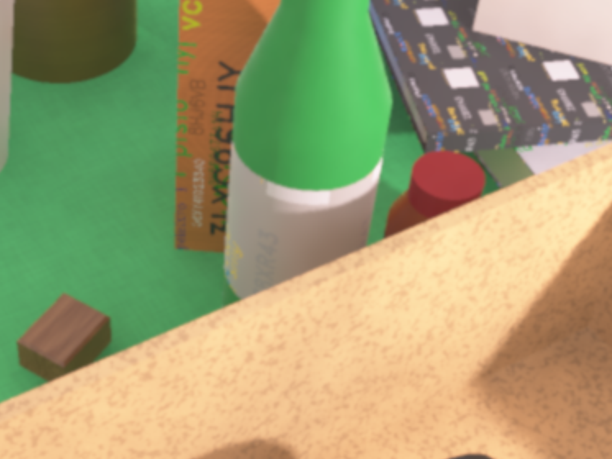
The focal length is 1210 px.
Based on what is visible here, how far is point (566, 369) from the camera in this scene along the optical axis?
56.0cm

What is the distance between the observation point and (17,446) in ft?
1.26

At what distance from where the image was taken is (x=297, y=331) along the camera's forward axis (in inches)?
17.19

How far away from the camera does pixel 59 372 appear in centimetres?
51.8

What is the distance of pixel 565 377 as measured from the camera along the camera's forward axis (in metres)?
0.56

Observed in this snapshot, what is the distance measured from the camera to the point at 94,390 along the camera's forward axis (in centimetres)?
38.9

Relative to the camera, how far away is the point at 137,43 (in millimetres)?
708

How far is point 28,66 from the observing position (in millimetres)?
669

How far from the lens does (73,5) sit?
2.103 feet
